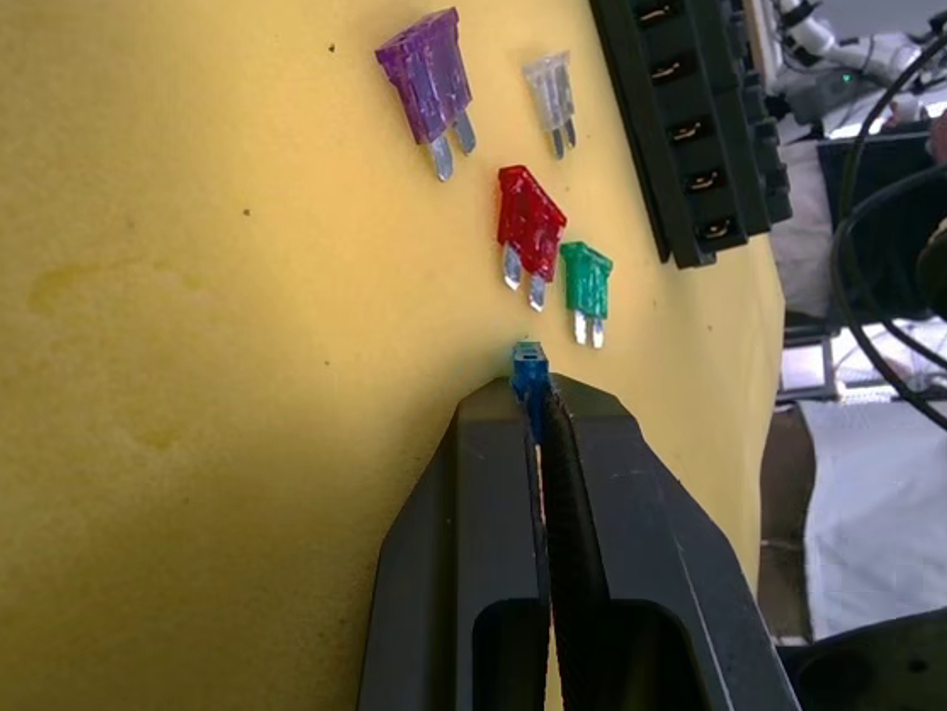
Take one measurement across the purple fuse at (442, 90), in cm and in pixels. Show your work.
Actual size ≈ 2.2 cm
Endpoints: (412, 26), (471, 150)
Size in the image = √((471 - 412)² + (150 - 26)²) = 137 px
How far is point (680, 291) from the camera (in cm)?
23.5
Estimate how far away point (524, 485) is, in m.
0.07
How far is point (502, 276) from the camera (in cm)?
11.7
